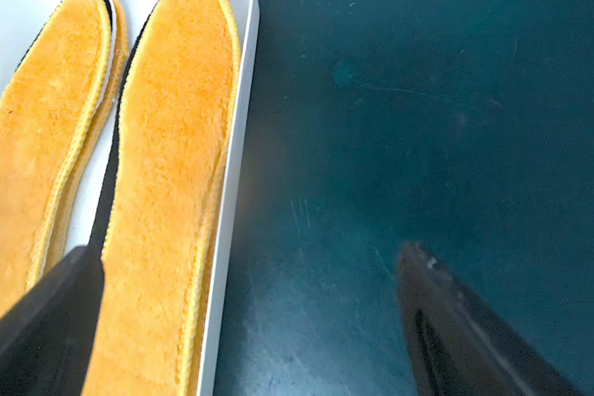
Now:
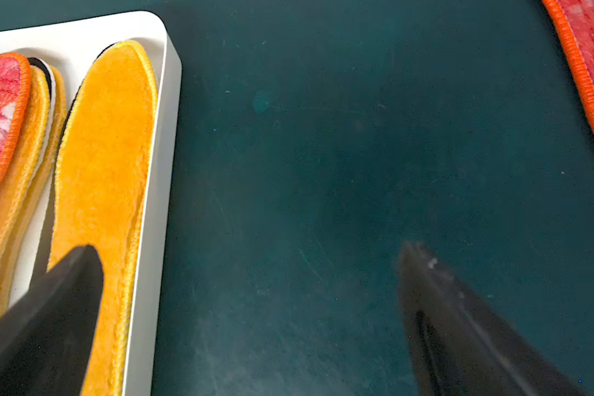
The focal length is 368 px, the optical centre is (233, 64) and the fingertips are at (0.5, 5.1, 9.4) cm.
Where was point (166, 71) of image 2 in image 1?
[251, 17]
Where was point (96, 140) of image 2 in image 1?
[166, 85]
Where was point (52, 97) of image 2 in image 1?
[113, 30]
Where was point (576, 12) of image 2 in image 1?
out of view
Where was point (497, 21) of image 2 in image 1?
out of view
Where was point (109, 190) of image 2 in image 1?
[182, 143]
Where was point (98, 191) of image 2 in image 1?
[168, 143]
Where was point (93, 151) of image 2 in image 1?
[162, 97]
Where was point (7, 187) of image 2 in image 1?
[69, 123]
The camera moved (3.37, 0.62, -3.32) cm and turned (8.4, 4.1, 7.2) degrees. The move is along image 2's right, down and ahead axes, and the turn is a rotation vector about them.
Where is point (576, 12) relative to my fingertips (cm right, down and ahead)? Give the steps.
Match in image 1: out of view, so can't triangulate
Depth ≈ 22.3 cm
Right of the camera ≈ 20.8 cm
Down from the camera ≈ -2.9 cm
From the fingertips = (right, down, depth) - fingertips = (20.8, -2.9, 22.3) - (0.5, 5.1, 9.4) = (20.3, -8.0, 12.9) cm
Between the fingers? no
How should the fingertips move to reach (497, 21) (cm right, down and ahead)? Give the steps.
Match in image 1: out of view, so can't triangulate
Depth ≈ 24.3 cm
Right of the camera ≈ 17.4 cm
Down from the camera ≈ -2.6 cm
From the fingertips = (right, down, depth) - fingertips = (17.4, -2.6, 24.3) - (0.5, 5.1, 9.4) = (16.9, -7.7, 14.9) cm
Between the fingers? no
